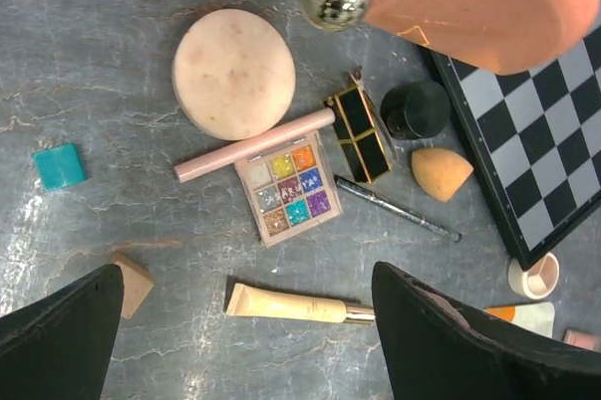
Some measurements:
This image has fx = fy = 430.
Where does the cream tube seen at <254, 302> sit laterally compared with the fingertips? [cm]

Looks like 0.5 cm right.

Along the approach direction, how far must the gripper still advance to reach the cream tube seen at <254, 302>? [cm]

About 8.1 cm.

